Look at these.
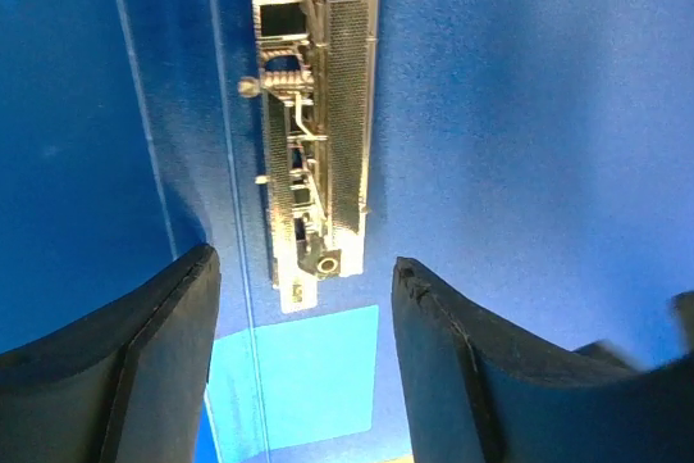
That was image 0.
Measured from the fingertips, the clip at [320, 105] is 43 mm away.
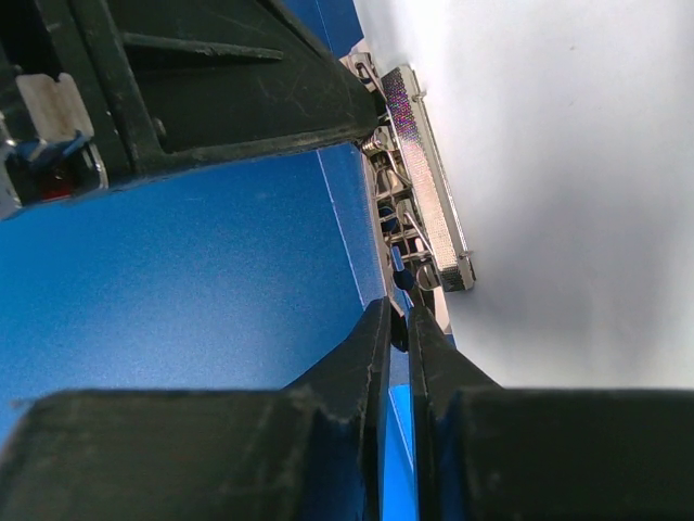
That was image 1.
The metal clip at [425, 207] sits 35 mm from the gripper's fingertips.
